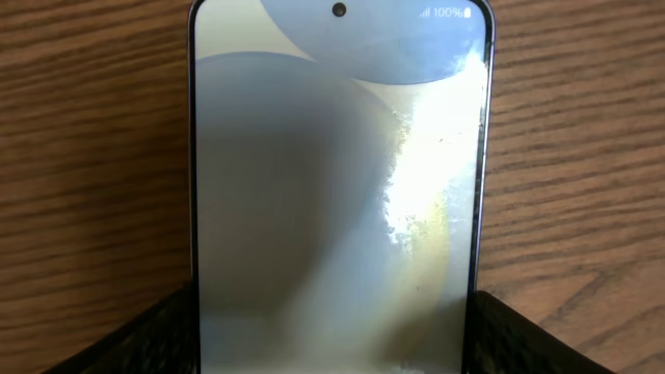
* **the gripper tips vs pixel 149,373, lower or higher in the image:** Higher.
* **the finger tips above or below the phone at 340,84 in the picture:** Below.
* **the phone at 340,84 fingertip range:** 2.4 inches.
